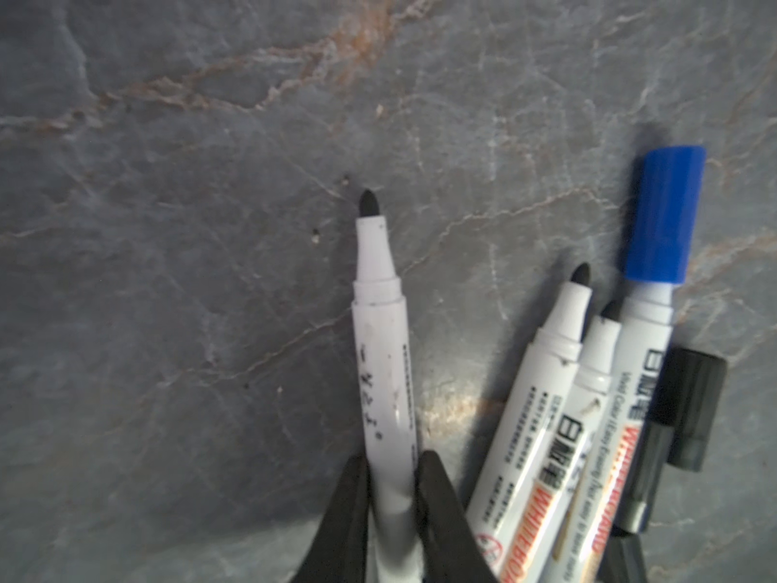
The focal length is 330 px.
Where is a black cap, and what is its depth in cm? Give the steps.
Location: (695, 371)
Edges: (671, 463), (700, 352)
Size in pixels = √((700 − 671)² + (463 − 352)²) = 115 px
True size ≈ 3.4 cm
Distance from the camera = focal length × true size / size in pixels = 330 × 3.4 / 115 = 9.8 cm
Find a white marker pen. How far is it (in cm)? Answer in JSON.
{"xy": [546, 373], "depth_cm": 9.0}
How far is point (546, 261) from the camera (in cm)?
9.7
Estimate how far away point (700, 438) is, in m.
0.102
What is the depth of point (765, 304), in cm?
11.3
